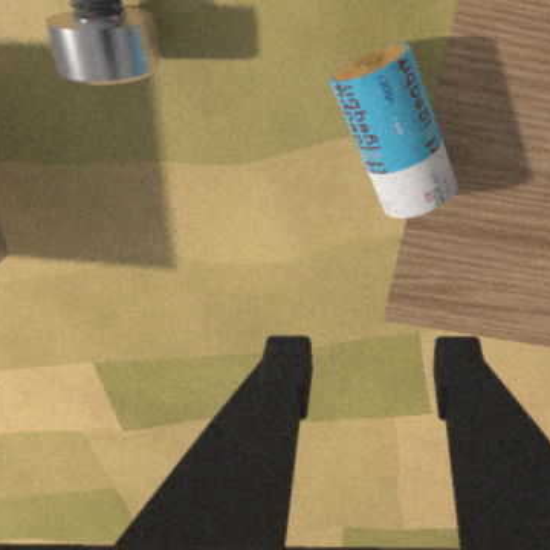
**How far is the battery near (394, 130) displaced sideways from the gripper fingers? Reply in plain English.**
It's 8 mm to the right.

**left or right of the jaws: the point at (112, 191)
Reply in plain English.**
Hmm, left.

**Determine the axial distance between the fingertips and the battery near (394, 130). Reply in plain English.**
116 mm ahead.

**How far to the left or right of where the gripper is pointing is the point at (17, 416)? Reply in plain English.**
214 mm to the left or so.

**Is the fingertip distance to the point at (396, 49) shorter than 59 mm?**
nope

**Along the gripper's forward direction, how far do the fingertips have left to the point at (17, 416)? Reply in plain English.**
That'd be 157 mm.

